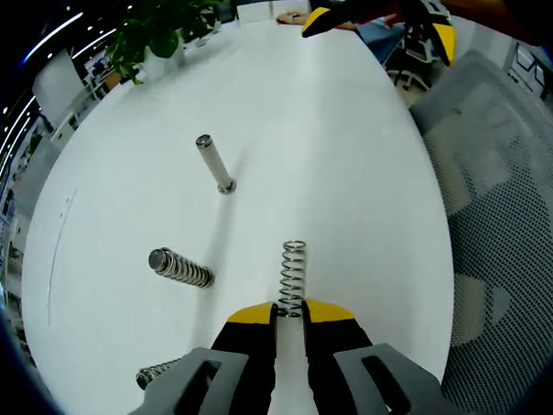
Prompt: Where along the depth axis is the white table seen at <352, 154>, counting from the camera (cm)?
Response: Around 17.8 cm.

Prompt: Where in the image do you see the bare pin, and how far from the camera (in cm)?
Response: <214, 164>, 14.1 cm

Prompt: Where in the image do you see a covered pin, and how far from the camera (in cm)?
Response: <181, 268>, 10.0 cm

